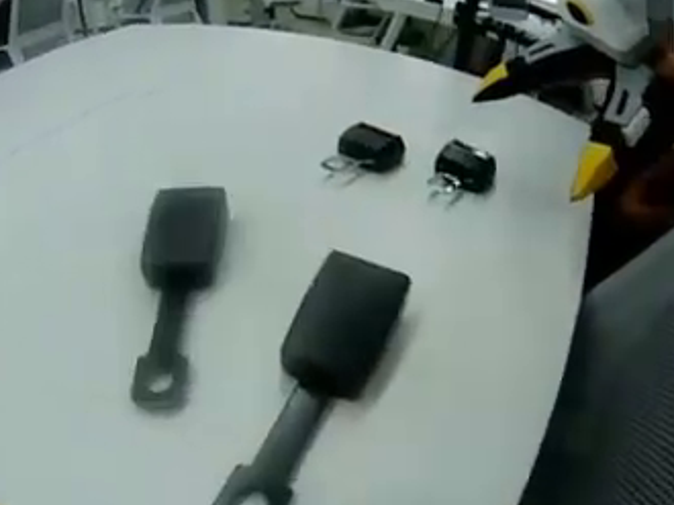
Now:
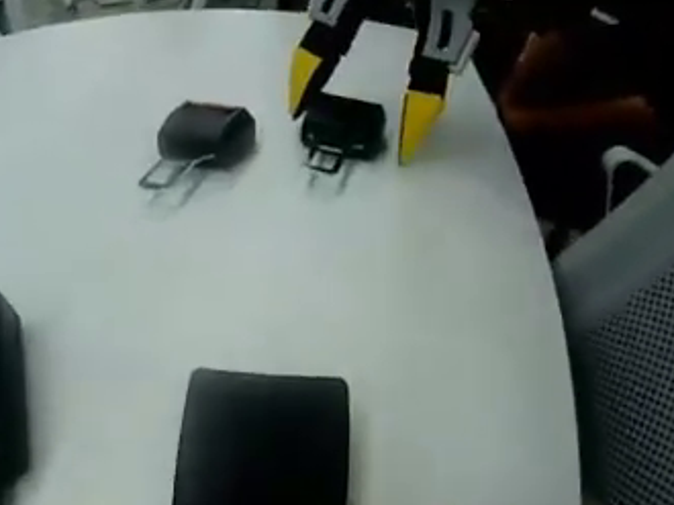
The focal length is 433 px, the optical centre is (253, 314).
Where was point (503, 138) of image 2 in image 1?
[588, 209]
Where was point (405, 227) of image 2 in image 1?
[484, 238]
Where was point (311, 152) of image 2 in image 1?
[437, 177]
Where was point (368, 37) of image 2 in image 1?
[509, 107]
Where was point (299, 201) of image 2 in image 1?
[422, 206]
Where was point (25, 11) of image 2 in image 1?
[224, 1]
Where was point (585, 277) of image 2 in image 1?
[600, 301]
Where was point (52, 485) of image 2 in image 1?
[223, 299]
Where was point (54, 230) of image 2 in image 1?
[256, 175]
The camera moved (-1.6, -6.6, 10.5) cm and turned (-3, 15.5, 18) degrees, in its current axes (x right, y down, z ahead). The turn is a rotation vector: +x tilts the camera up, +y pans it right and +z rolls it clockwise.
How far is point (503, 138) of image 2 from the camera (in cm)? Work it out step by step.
Same point in image 1: (588, 209)
Lens distortion: too large to triangulate
Depth ≈ 28.6 cm
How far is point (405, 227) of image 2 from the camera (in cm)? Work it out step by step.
Same point in image 1: (484, 238)
Lens distortion: too large to triangulate
Depth ≈ 21.4 cm
